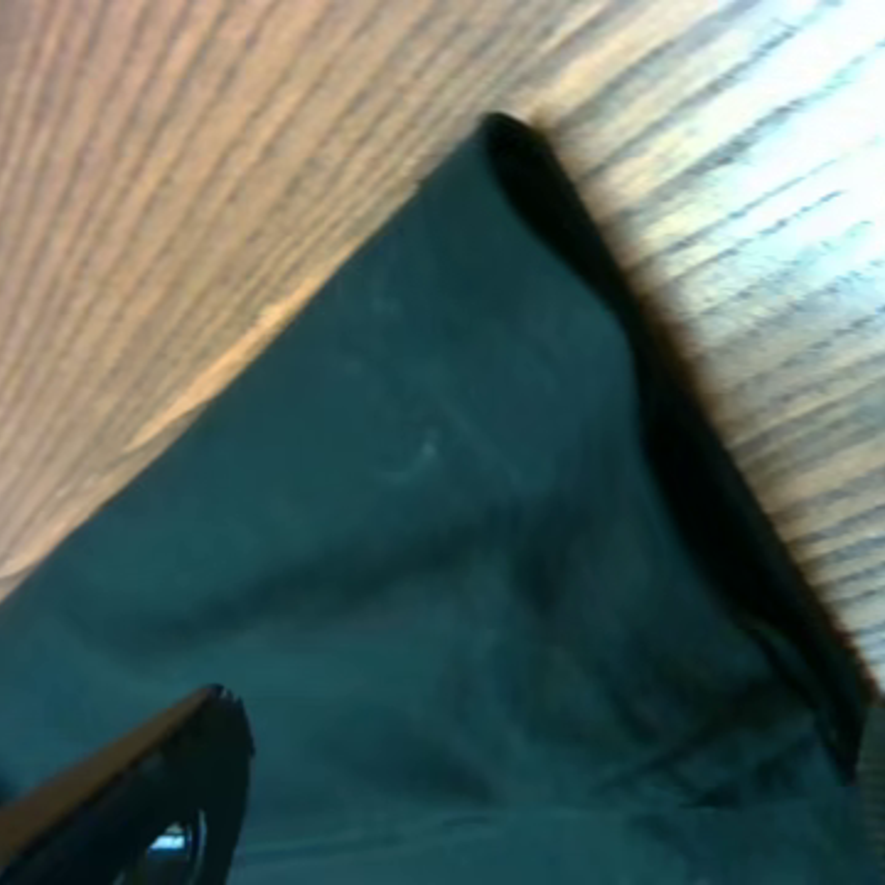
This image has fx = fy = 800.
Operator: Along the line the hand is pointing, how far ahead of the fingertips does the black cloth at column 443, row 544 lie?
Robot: 2.7in.
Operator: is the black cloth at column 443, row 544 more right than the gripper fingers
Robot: No.
